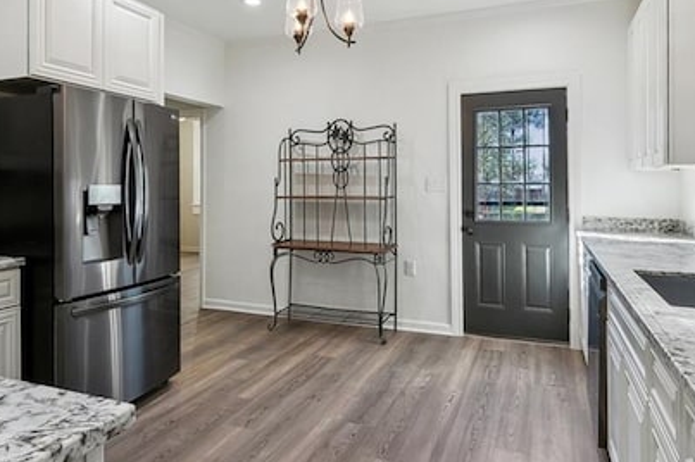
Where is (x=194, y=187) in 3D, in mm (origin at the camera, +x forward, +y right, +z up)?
(9191, -2775, 805)

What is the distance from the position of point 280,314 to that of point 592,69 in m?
3.42

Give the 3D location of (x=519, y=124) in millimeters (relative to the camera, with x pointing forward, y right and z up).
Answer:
(4259, 1395, 873)

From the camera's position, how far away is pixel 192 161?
30.3ft

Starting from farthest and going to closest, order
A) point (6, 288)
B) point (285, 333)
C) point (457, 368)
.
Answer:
point (285, 333) → point (457, 368) → point (6, 288)

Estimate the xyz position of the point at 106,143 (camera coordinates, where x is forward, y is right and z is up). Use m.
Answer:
(2.71, -1.30, 0.47)

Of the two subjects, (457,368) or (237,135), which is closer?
(457,368)

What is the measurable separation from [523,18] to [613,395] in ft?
10.0

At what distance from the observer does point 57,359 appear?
2532 mm

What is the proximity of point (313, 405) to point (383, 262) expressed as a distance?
169 centimetres

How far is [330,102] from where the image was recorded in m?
4.78

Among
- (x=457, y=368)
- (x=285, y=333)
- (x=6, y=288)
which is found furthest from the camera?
(x=285, y=333)

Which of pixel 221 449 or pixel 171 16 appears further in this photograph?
pixel 171 16

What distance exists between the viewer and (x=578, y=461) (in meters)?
2.53

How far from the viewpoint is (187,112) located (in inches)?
214

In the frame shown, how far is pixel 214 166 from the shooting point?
526 centimetres

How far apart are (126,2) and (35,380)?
2222mm

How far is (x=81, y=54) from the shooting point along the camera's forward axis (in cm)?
280

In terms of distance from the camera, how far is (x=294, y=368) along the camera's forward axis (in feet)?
12.2

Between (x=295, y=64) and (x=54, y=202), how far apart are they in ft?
9.74

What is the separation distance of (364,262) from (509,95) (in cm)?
188

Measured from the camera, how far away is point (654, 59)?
9.60 feet

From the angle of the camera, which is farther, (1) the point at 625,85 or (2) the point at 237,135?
(2) the point at 237,135
